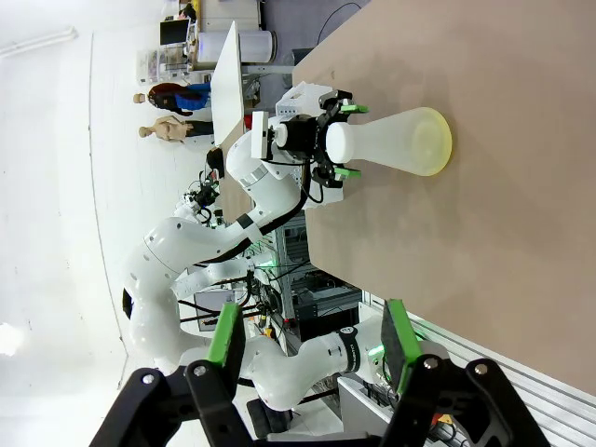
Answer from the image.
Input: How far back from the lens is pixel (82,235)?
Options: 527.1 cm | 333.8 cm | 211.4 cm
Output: 333.8 cm
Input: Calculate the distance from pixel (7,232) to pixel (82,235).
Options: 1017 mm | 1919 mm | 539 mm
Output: 1017 mm
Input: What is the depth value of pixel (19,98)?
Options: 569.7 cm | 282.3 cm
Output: 282.3 cm
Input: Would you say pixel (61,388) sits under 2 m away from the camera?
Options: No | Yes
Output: No
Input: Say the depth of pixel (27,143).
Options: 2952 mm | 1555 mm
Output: 2952 mm
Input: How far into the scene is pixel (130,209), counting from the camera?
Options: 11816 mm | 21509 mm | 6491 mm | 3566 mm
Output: 3566 mm
